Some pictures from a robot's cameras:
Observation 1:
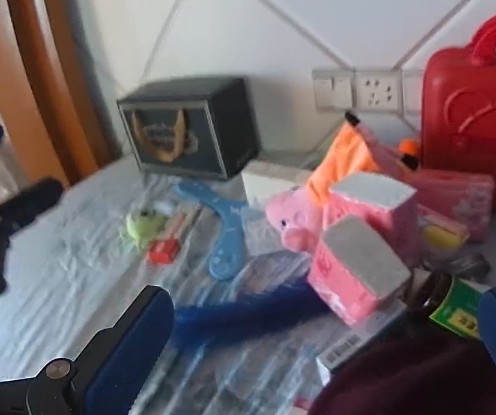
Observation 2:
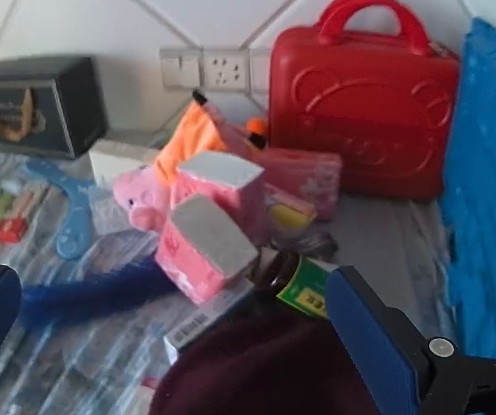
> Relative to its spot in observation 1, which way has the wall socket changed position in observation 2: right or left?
left
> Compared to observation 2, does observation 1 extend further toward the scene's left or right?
left
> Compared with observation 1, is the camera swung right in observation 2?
yes
